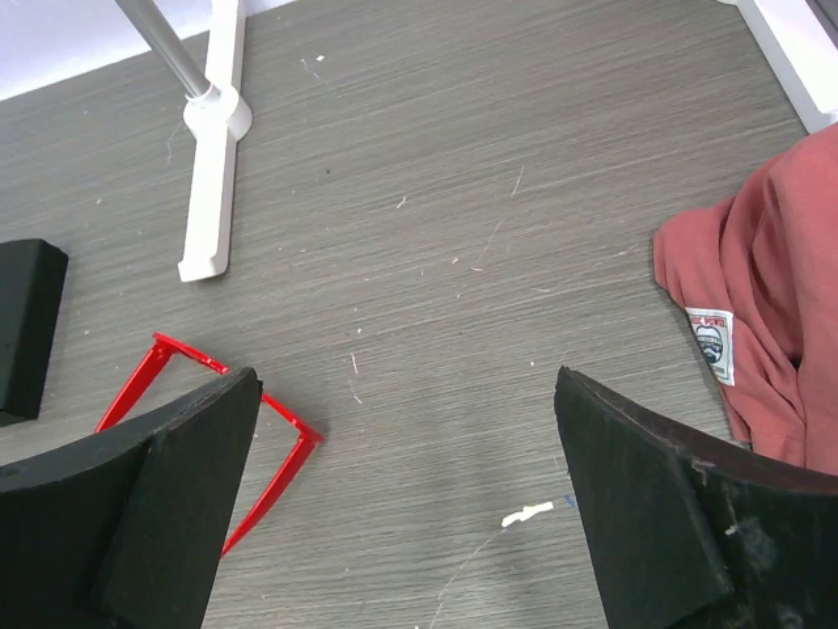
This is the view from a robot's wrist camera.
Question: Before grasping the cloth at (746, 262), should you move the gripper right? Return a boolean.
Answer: true

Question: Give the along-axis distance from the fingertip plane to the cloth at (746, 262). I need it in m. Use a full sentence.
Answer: The fingertips would draw level with the cloth at (746, 262) after a forward move of 0.125 m.

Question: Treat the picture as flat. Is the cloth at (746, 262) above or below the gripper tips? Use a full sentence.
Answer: The cloth at (746, 262) appears above the gripper tips in the picture.

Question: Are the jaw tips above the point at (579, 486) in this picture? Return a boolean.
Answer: True.

